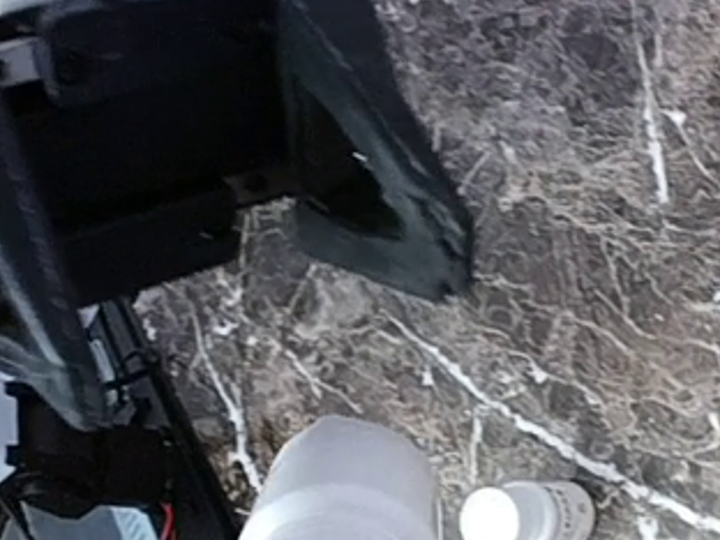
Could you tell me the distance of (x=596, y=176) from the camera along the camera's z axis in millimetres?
376

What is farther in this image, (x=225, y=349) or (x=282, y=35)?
(x=225, y=349)

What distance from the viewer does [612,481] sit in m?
0.34

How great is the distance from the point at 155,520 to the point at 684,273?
428 mm

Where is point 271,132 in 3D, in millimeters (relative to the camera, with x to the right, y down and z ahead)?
(-20, -31, 179)

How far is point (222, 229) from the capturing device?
185 millimetres

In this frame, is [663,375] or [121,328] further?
[121,328]

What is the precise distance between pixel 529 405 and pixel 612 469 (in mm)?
56

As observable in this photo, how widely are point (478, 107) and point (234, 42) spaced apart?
30.1 centimetres

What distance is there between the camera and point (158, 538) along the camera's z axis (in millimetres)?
572

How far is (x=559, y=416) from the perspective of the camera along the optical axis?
363 mm

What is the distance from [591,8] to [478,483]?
25.5cm

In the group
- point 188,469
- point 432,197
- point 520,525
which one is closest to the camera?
point 432,197

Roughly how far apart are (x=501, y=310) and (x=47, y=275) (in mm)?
310

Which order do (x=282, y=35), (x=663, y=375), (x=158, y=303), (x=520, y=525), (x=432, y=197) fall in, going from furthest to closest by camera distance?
1. (x=158, y=303)
2. (x=663, y=375)
3. (x=520, y=525)
4. (x=282, y=35)
5. (x=432, y=197)

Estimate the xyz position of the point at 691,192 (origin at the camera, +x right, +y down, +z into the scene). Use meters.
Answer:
(0.150, -0.033, 0.336)

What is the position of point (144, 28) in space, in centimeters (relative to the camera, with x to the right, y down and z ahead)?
(-4.3, -4.8, 15.0)

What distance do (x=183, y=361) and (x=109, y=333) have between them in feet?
0.45

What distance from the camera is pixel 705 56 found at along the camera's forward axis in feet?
1.12

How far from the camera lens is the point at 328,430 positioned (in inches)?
4.86

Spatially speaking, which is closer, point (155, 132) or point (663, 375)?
point (155, 132)

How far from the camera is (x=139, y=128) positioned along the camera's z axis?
0.17 meters

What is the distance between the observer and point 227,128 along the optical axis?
173 millimetres
